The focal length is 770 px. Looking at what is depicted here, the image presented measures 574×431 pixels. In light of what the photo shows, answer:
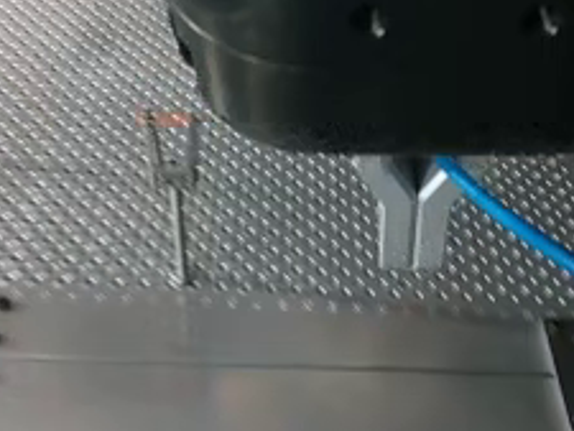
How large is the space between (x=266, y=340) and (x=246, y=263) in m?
0.076

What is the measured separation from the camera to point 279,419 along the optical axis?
1.802ft

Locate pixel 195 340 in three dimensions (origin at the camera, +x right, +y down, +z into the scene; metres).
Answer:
(-0.068, 0.094, 0.591)

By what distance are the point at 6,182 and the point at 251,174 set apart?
208 millimetres

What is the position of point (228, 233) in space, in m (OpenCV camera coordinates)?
(-0.049, 0.015, 0.663)

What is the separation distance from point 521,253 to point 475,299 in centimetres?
7.2

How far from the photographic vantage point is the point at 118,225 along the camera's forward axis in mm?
662

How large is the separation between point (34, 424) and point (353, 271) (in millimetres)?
263

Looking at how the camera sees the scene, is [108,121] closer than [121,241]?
No

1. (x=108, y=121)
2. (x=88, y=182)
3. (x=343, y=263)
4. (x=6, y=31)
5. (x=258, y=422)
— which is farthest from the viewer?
(x=6, y=31)

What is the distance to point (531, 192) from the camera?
0.716m

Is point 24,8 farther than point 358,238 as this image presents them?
Yes

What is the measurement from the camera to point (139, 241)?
652mm

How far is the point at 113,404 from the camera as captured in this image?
55.2 centimetres

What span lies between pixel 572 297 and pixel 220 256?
0.296 m

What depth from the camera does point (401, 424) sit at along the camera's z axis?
0.551 m

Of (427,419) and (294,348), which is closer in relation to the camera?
(427,419)

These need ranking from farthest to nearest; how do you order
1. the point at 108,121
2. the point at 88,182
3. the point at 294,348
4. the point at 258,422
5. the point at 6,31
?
the point at 6,31 → the point at 108,121 → the point at 88,182 → the point at 294,348 → the point at 258,422

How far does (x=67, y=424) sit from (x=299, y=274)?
20.7 cm

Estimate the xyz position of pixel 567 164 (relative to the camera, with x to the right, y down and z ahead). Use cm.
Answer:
(27.7, -5.0, 74.7)

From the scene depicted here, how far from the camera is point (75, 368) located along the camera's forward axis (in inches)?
22.42

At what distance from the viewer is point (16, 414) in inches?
21.43

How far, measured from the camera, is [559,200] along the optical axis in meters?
0.711
